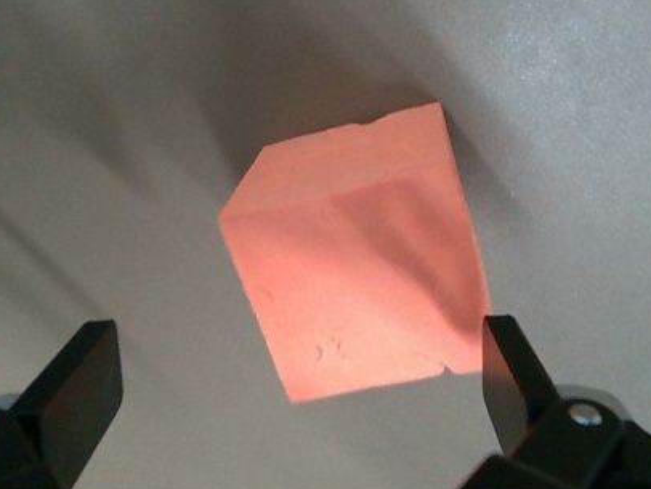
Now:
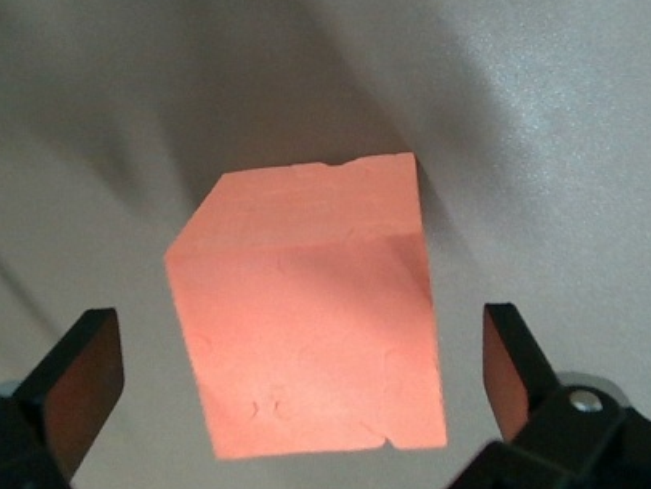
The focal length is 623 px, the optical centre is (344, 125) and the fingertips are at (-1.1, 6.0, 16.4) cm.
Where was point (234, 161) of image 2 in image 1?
[273, 132]
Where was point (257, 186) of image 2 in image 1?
[296, 151]
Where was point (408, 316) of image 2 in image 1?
[450, 247]
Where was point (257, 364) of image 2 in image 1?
[316, 309]
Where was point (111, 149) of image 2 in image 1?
[155, 132]
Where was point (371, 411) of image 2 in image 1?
[427, 341]
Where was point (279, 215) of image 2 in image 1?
[319, 169]
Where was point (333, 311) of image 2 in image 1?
[379, 246]
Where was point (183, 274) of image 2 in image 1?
[237, 233]
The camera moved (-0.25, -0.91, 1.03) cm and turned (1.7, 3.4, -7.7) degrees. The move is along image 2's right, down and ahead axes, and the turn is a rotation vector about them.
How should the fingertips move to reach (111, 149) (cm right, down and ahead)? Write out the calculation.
Match in image 1: (155, 132)
Lens distortion: small
With the camera's turn undone = (155, 132) rotated by (-1.7, -3.4, 7.7) degrees = (113, 122)
Parallax in y = 122 - 149 = -27 px
Pixels from centre = 122 - 125 = -3 px
Depth = (focal length * move down - pixels from centre * move ahead) / parallax = (623 * (-0.91) - (-3) * 1.03) / (-27) = (-566.93 - (-3.09)) / (-27) = -563.84 / (-27) = 20.9 cm
Right of the camera = (x - centre x) * depth / focal length = (111 - 344) * 20.9 / 623 = -7.8 cm
Down from the camera = (y - centre y) * depth / focal length = (149 - 125) * 20.9 / 623 = 0.8 cm
From the fingertips = (right, down, depth) - fingertips = (-7.8, 0.8, 20.9) - (-1.1, 6.0, 16.4) = (-6.7, -5.2, 4.5) cm
If I closed now, would that point be between the fingertips? no
